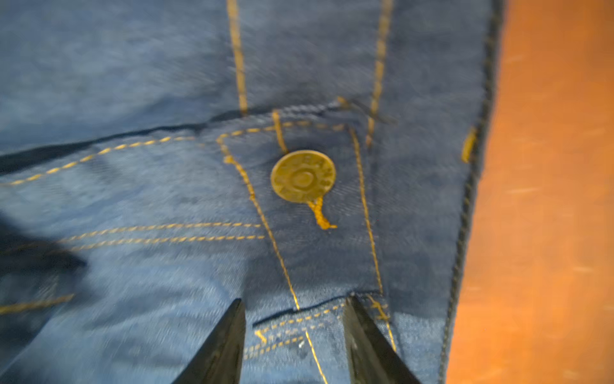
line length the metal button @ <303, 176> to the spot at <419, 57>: 4.9 cm
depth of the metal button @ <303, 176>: 7.8 cm
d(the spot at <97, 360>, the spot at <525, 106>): 20.4 cm
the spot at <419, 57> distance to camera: 6.3 cm
